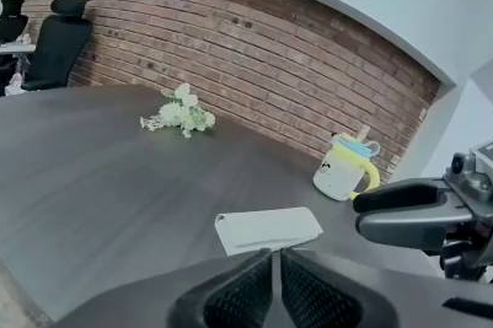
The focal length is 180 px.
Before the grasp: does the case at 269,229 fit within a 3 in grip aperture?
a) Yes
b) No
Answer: a) Yes
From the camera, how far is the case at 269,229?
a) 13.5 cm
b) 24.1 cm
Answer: b) 24.1 cm
